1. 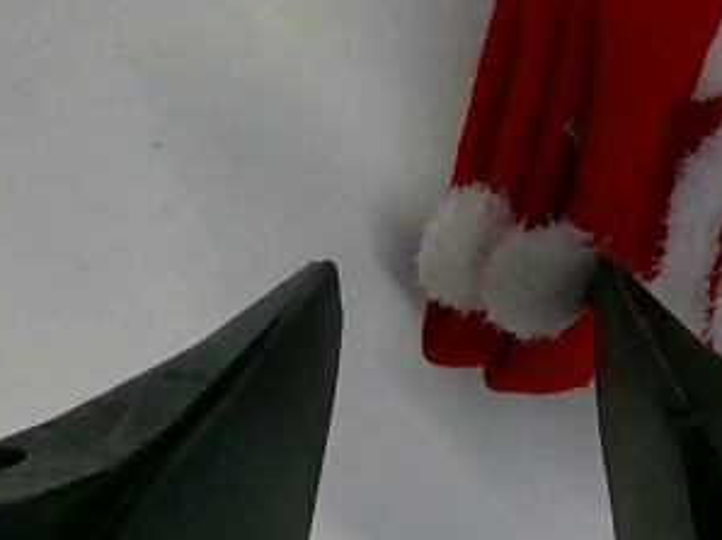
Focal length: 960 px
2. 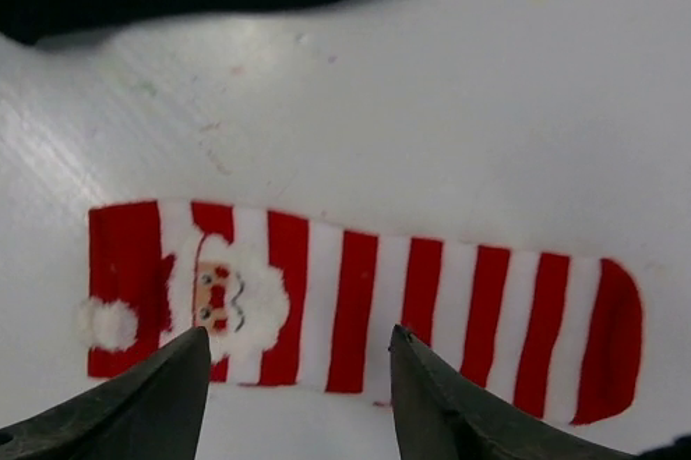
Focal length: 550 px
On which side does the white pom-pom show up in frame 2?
left
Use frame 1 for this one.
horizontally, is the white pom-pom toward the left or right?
right
